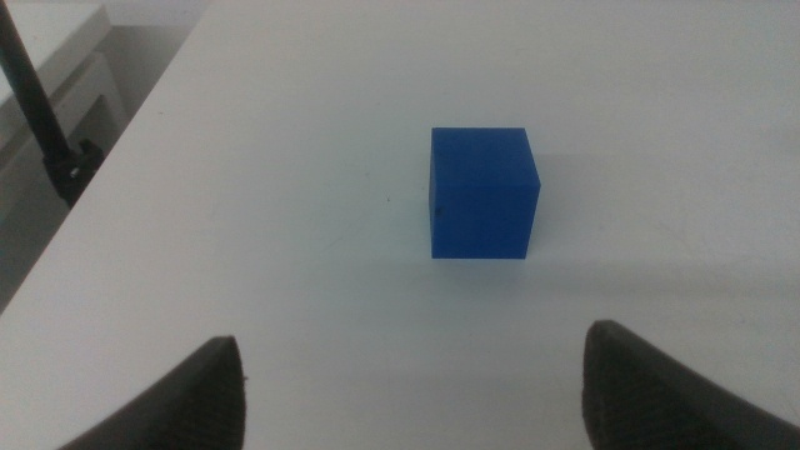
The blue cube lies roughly 14.9 centimetres from the fingertips.
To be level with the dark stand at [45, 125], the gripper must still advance 33.5 centimetres.
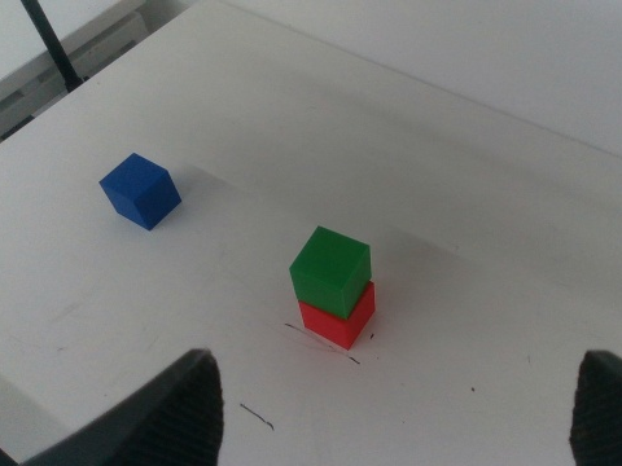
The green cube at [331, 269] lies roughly 35.2 centimetres from the fingertips.
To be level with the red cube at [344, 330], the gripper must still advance 35.2 centimetres.
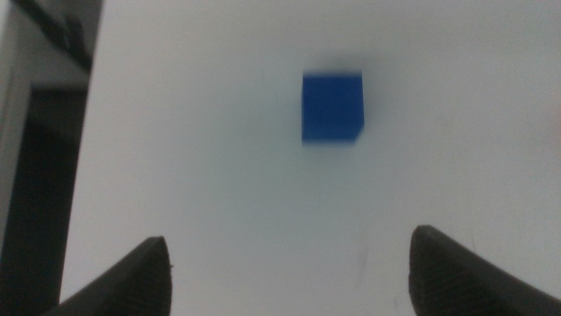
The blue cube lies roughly 20.1 centimetres from the fingertips.
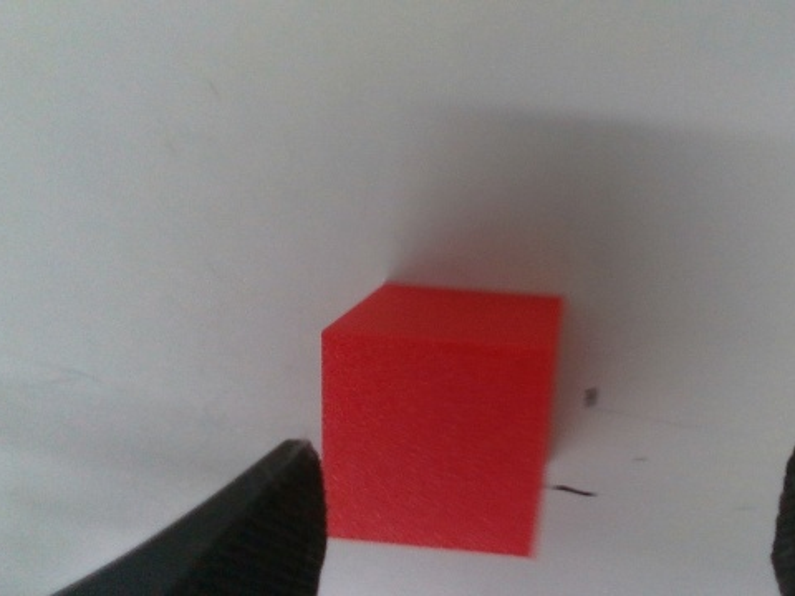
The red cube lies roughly 4.0 centimetres from the fingertips.
